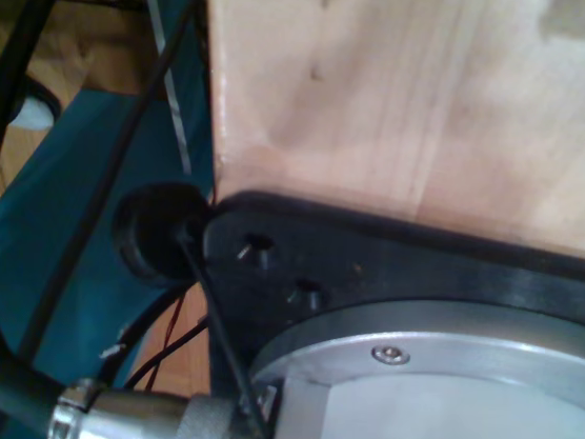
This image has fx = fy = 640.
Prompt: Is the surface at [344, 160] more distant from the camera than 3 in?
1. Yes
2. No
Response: 1

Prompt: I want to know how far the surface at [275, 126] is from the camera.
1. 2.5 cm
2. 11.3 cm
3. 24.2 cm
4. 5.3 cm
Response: 2

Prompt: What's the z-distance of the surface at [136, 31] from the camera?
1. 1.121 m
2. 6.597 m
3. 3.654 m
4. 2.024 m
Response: 1

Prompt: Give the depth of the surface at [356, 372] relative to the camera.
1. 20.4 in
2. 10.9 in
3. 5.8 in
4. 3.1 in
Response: 3

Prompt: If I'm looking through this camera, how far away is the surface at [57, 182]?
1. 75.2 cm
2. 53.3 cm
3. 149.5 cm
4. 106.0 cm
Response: 4

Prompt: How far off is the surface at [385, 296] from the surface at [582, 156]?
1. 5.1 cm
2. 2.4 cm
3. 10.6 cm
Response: 1

